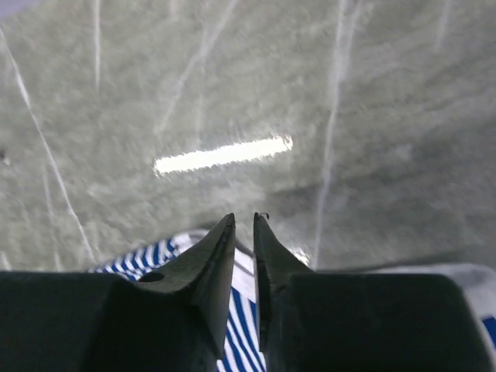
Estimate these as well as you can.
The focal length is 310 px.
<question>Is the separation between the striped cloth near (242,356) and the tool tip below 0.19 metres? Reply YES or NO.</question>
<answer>YES</answer>
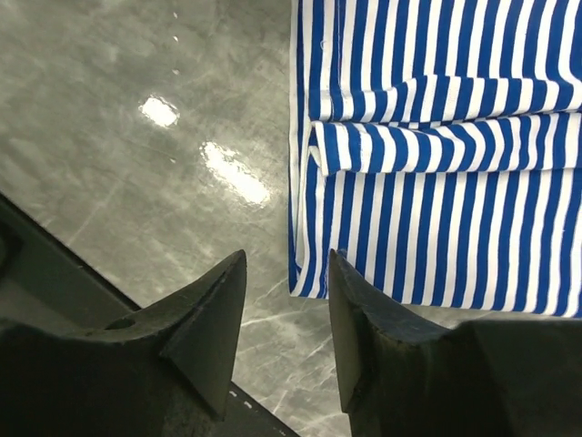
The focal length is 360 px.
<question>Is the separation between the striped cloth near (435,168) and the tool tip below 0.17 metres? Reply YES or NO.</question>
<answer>YES</answer>
